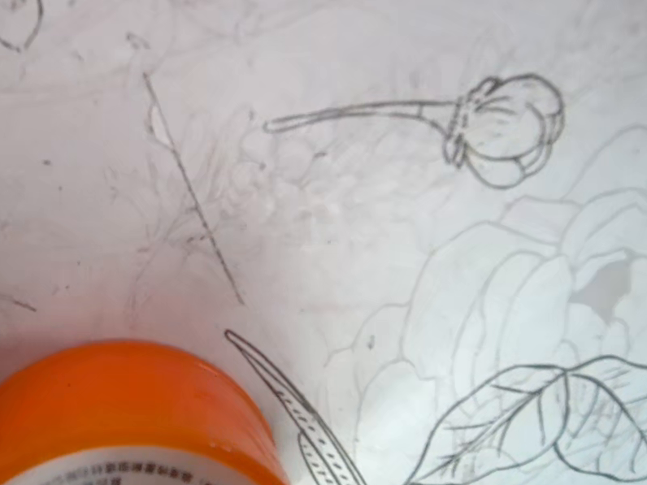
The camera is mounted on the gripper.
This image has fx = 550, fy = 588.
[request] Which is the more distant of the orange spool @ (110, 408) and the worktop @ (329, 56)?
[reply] the worktop
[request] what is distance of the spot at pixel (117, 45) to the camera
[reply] around 8.4 centimetres
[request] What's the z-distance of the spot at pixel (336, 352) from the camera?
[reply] around 11.5 centimetres
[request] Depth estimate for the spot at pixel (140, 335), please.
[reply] around 9.8 centimetres
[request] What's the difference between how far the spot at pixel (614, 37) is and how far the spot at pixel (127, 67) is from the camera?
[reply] around 3.2 centimetres
